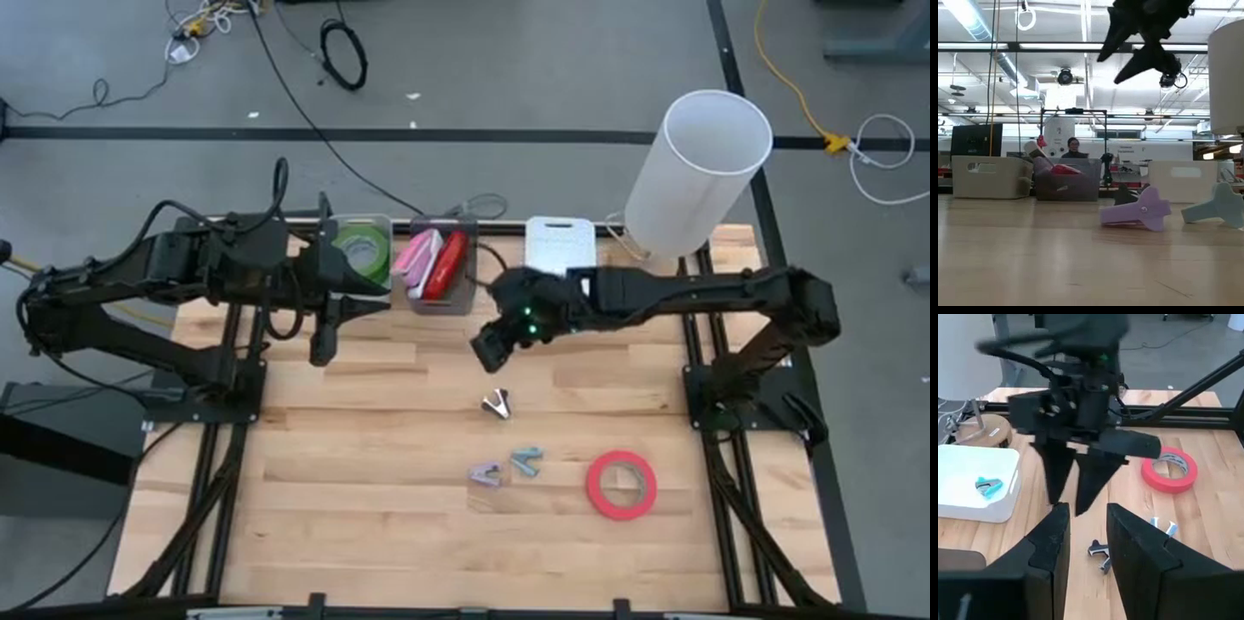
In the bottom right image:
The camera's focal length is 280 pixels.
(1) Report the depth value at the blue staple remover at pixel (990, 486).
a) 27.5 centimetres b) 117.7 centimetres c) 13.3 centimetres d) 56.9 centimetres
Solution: d
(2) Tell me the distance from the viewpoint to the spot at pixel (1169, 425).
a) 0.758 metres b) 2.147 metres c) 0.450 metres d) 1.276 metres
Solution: a
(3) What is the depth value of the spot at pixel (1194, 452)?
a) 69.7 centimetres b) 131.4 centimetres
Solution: a
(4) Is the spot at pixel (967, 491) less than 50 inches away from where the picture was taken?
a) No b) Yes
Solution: b
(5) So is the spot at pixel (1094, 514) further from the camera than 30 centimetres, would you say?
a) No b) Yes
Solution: b
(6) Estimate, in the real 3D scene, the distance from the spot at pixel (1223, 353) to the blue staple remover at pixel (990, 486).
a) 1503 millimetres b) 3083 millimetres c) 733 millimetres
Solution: b
